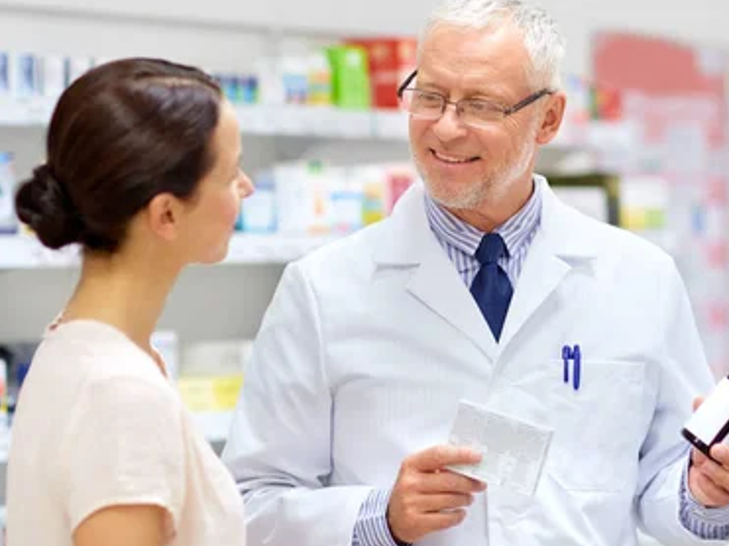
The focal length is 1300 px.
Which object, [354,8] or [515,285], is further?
[354,8]

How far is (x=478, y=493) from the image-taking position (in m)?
2.19

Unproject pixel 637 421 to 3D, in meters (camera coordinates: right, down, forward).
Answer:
(0.48, 0.26, 2.30)

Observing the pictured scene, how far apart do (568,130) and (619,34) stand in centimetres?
99

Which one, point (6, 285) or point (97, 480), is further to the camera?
point (6, 285)

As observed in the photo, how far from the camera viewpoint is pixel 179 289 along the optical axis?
4.39 metres

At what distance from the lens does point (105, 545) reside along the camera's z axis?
145cm

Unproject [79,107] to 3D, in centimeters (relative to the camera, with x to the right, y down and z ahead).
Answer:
(-34, -20, 156)

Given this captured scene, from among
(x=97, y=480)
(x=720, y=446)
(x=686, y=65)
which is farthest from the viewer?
(x=686, y=65)

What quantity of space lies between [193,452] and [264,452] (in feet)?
2.29

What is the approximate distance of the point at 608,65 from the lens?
535 centimetres

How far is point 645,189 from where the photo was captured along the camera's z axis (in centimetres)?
475

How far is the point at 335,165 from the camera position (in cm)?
468

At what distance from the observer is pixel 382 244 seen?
2.34 metres

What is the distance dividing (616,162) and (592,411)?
3.24 m

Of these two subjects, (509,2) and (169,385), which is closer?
(169,385)

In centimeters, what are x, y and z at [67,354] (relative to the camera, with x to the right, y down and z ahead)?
(-35, 10, 155)

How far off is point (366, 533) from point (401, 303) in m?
0.41

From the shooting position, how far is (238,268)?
4.49m

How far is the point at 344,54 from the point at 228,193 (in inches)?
99.1

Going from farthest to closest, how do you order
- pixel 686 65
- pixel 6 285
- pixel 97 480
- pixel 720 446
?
pixel 686 65
pixel 6 285
pixel 720 446
pixel 97 480

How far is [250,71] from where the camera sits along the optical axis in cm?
434

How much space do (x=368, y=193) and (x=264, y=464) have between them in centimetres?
185
